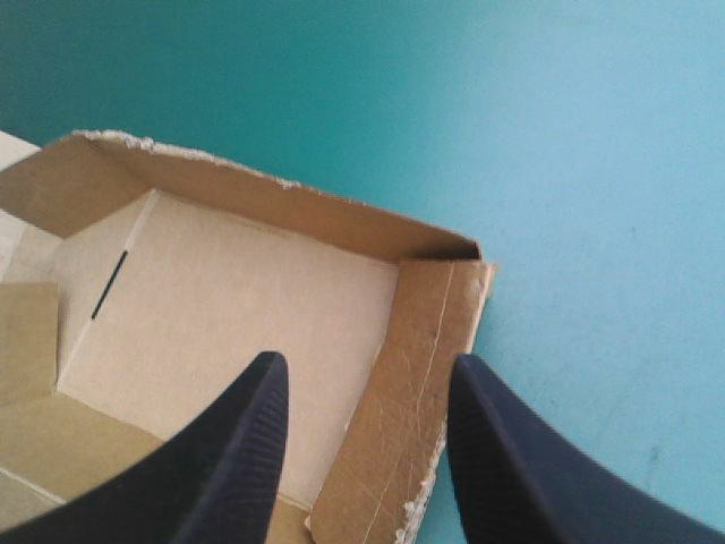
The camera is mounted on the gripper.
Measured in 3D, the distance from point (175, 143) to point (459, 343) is 0.300 m.
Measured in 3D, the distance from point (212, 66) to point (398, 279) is 0.244 m.
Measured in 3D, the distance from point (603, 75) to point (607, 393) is 0.220 m.
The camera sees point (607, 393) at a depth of 0.348 m.
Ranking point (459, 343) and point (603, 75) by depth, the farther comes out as point (603, 75).
